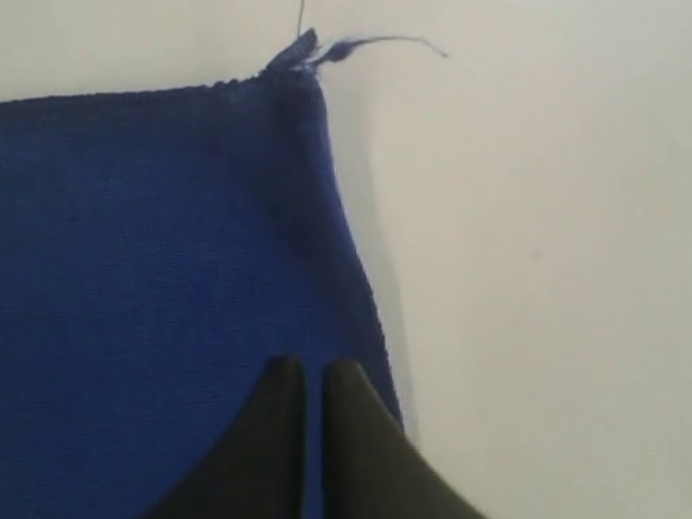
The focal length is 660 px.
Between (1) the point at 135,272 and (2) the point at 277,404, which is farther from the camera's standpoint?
(1) the point at 135,272

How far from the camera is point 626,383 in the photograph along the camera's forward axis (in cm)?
21.4

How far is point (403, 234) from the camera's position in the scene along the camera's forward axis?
8.43 inches

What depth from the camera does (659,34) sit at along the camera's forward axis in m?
0.232

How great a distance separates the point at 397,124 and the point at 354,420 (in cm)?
14.3

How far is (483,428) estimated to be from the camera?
0.208 m

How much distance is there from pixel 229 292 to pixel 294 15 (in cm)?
9.6

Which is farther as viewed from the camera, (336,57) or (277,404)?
(336,57)

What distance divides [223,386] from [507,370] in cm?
8.8

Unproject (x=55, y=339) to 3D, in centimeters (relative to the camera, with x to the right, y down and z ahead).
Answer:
(-8.8, 2.4, 20.0)

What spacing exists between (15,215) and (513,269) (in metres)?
0.158

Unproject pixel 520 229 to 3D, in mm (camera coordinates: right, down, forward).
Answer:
(56, -10, 218)

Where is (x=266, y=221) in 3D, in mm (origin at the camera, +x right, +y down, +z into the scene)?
(-25, -12, 209)

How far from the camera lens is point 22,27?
211 millimetres

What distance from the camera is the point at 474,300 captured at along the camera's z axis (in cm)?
21.3

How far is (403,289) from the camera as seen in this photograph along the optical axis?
0.695 ft

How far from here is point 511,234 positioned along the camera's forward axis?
217 mm

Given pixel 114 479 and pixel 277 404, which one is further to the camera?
pixel 114 479

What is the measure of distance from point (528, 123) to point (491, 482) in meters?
0.115

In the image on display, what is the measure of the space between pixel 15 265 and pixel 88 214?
27mm

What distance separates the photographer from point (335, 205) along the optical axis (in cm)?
21.1
